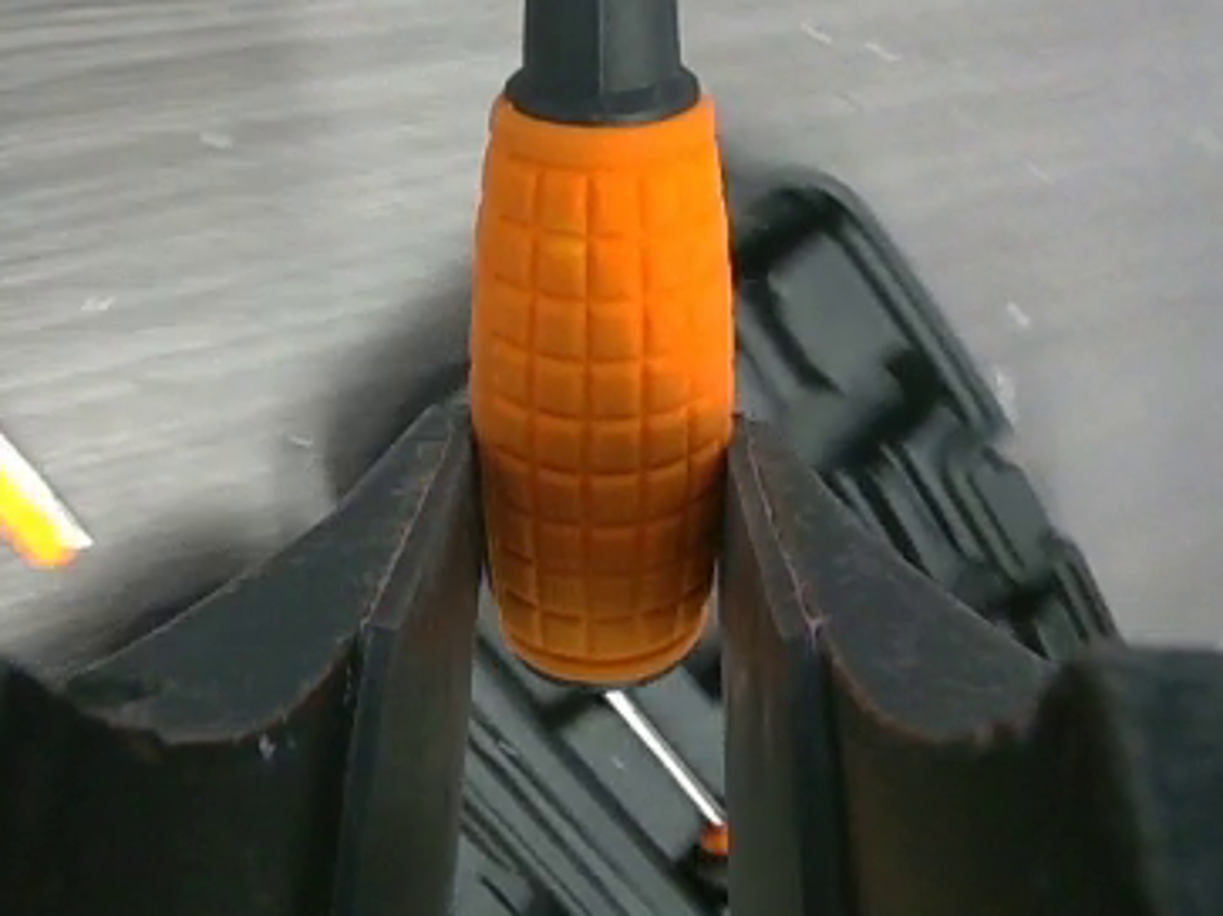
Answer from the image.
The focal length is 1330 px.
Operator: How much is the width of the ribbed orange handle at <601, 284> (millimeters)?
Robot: 25 mm.
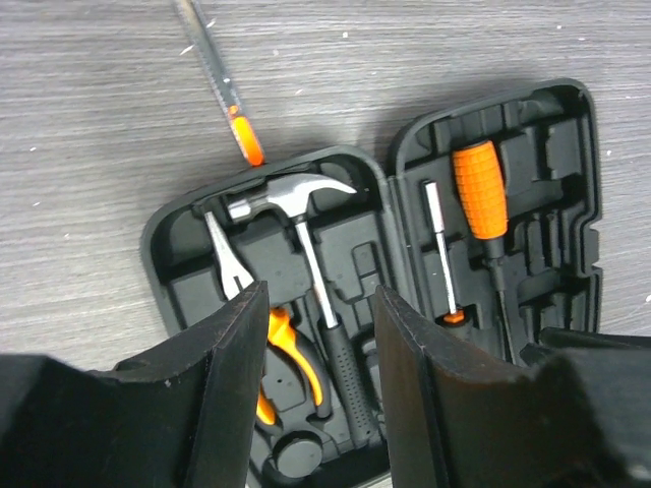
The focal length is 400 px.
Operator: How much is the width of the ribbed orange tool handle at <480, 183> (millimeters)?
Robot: 27 mm.
